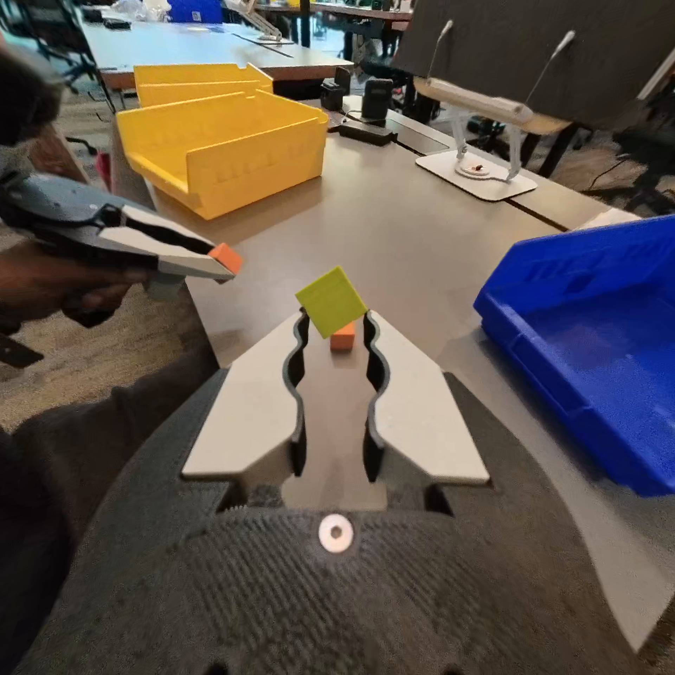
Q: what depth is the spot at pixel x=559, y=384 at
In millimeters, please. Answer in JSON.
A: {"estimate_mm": 241}
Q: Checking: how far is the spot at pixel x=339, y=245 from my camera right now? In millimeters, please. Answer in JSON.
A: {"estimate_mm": 432}
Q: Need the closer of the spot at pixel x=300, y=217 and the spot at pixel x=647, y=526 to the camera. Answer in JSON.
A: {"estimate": "spot at pixel x=647, y=526"}
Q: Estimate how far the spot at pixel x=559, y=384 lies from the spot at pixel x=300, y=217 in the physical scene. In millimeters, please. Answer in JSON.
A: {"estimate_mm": 421}
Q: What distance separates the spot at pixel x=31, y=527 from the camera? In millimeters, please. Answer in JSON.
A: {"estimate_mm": 211}
